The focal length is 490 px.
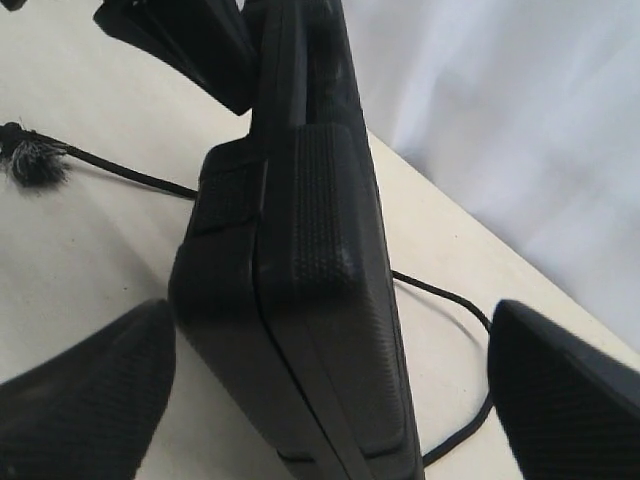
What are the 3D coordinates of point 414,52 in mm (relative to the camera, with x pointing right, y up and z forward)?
(112, 196, 579)

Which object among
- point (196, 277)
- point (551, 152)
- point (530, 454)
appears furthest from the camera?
point (551, 152)

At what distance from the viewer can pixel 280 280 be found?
14.2cm

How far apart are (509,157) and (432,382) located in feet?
0.94

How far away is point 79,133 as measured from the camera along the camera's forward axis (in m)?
0.42

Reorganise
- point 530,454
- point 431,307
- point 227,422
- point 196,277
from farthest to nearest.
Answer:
point 431,307 > point 227,422 > point 196,277 > point 530,454

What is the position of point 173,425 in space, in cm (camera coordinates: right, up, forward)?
(-8.2, -11.6, 28.2)

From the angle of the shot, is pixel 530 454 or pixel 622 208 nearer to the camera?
pixel 530 454

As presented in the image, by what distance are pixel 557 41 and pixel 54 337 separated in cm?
50.0

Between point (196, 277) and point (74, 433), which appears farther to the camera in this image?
point (196, 277)

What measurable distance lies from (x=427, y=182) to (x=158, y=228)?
1.137 feet

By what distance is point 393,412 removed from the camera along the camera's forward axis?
190 mm

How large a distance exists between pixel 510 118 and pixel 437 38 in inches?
4.78

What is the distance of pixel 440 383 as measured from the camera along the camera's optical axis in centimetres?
38.5

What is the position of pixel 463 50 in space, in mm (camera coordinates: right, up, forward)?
(159, 187, 546)

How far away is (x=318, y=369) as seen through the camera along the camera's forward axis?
16.0 centimetres

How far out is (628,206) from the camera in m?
0.50

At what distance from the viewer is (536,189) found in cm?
54.6

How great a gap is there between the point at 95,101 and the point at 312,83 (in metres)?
0.28

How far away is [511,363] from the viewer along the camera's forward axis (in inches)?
4.25

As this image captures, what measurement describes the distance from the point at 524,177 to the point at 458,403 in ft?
0.92

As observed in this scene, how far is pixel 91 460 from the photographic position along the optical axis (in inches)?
3.20

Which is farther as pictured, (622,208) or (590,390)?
(622,208)
